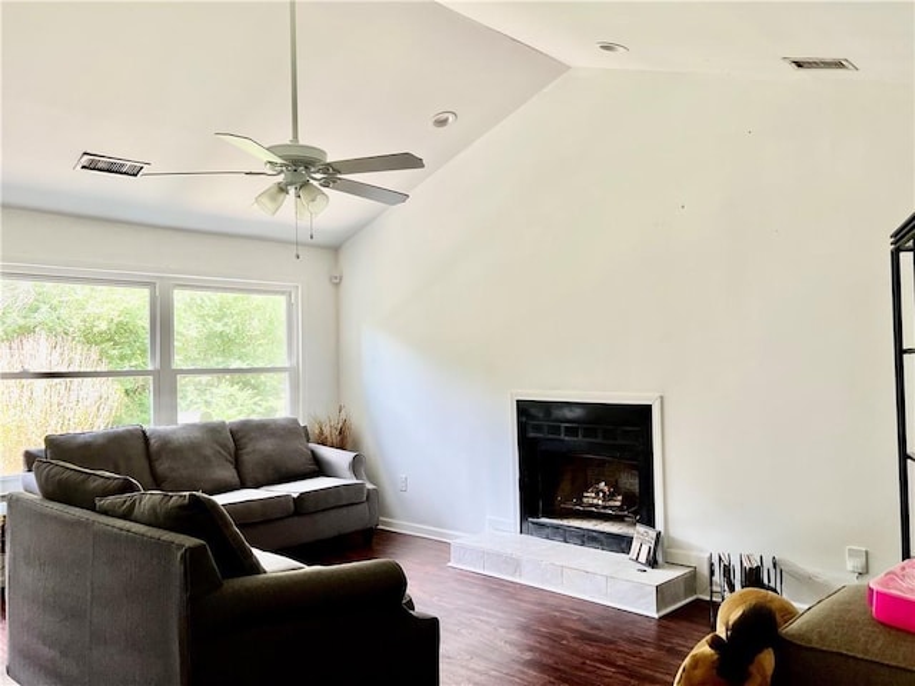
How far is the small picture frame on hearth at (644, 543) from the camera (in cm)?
423.4
